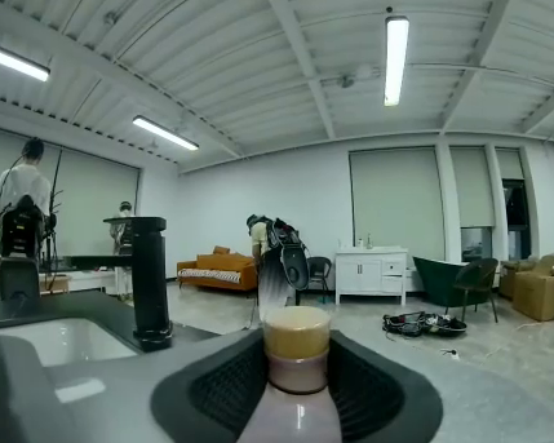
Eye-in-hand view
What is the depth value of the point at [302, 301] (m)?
~2.684 metres
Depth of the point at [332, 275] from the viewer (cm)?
~296.2 centimetres
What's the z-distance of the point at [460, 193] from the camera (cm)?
~243.0 centimetres
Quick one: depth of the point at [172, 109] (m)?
~2.422 metres
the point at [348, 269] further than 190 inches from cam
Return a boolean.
False
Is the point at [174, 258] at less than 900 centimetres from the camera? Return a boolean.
True
